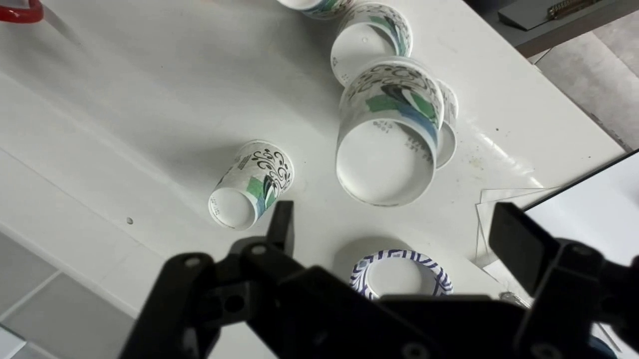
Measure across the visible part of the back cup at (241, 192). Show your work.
Real size: about 12.5 cm
Opposite edges: (215, 220), (280, 151)
Size in the image = sqrt((280 - 215)^2 + (220 - 151)^2) = 95 px
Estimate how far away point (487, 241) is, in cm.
50.7
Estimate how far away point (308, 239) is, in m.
0.56
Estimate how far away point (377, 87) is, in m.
0.26
